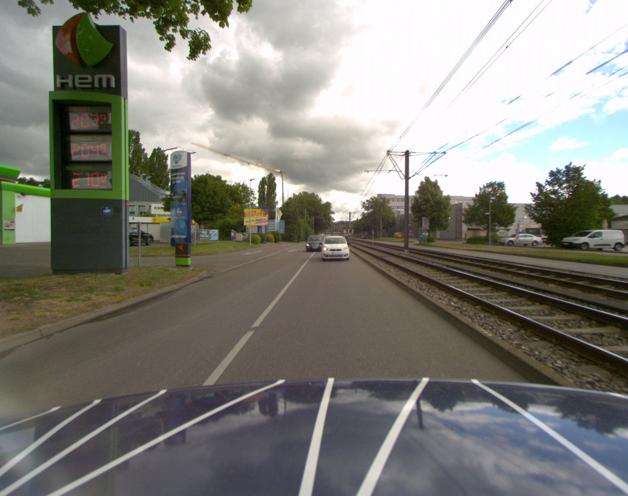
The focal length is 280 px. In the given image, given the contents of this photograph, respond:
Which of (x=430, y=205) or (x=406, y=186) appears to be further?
(x=430, y=205)

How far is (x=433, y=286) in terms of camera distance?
753 centimetres

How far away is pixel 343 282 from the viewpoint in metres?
9.71

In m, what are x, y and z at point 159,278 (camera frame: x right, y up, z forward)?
(-4.80, -0.96, 9.16)

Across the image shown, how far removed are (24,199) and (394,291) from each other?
26551 millimetres

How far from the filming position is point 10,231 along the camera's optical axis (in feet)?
65.8

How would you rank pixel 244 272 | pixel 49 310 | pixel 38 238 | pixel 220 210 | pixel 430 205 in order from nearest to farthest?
pixel 49 310
pixel 244 272
pixel 38 238
pixel 220 210
pixel 430 205

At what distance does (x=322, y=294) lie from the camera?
25.9 ft

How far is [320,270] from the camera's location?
42.8 ft

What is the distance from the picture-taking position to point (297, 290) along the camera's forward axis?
8.56 meters

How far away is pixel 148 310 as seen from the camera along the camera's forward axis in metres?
6.90

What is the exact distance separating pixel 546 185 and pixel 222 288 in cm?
3179

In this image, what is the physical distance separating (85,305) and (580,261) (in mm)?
23679

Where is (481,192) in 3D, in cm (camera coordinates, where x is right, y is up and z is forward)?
(2385, 788, 3778)

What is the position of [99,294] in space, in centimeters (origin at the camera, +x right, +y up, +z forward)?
(-518, -112, 721)

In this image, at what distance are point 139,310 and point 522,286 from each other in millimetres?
10232

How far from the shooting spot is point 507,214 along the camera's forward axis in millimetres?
35957

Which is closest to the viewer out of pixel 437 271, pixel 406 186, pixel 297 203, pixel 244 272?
pixel 437 271

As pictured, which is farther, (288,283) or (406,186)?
(406,186)

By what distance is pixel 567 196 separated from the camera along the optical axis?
25.1m

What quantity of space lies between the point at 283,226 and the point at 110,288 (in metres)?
49.5

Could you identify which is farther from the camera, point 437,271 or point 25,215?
point 25,215

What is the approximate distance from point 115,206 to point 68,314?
4.02 m
